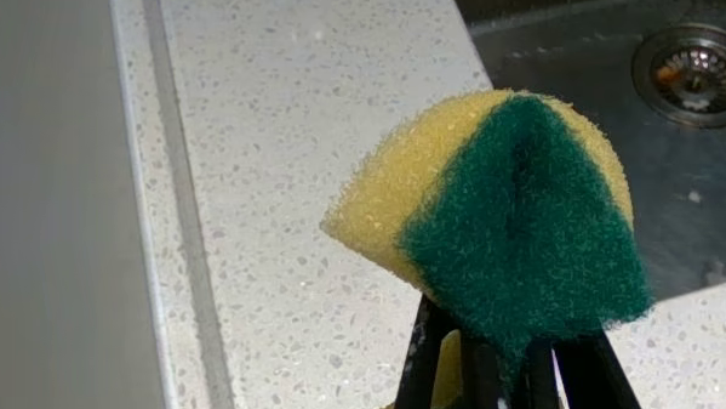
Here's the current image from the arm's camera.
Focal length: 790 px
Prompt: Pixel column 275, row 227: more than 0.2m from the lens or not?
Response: yes

